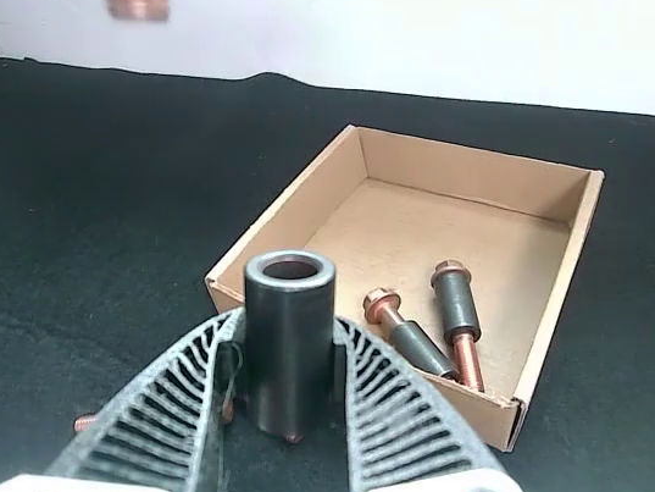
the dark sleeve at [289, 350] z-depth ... 0.114 m.
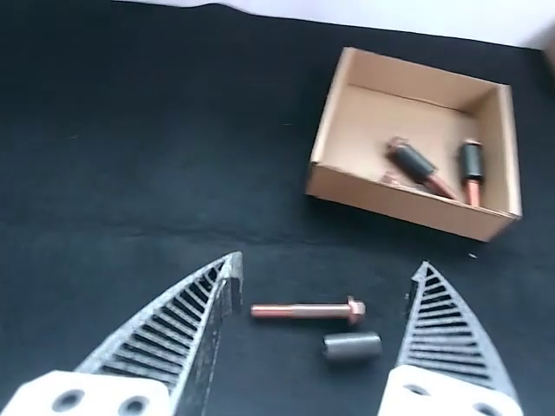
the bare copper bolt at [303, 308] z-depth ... 0.259 m.
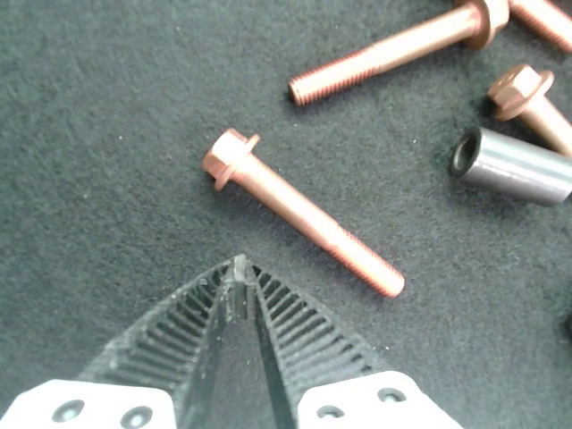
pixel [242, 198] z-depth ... 0.127 m.
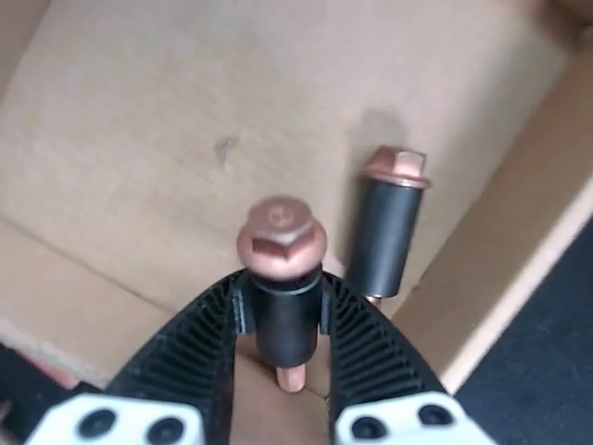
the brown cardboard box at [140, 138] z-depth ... 0.144 m.
